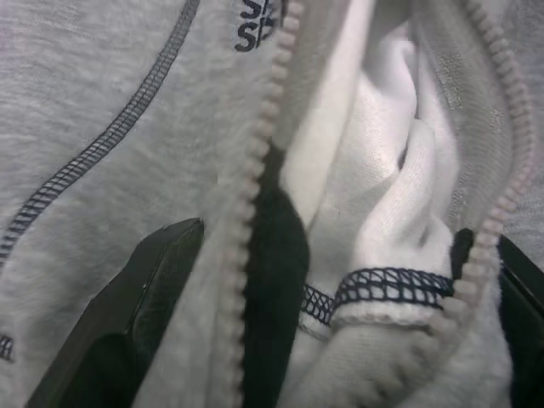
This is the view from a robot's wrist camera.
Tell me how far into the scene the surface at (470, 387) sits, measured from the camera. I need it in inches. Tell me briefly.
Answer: Maybe 2.2 in.
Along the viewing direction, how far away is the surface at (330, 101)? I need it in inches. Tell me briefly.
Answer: Estimated at 3.4 in.
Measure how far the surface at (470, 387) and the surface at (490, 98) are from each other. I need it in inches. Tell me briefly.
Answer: Roughly 2.6 in.
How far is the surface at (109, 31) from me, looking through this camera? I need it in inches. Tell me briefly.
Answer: It's roughly 4.1 in from the lens.
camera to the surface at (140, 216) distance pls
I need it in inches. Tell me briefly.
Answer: 3.8 in.
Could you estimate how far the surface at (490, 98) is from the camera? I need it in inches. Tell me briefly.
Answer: Looks like 3.2 in.
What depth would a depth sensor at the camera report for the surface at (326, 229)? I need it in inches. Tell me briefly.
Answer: Roughly 3.3 in from the viewpoint.
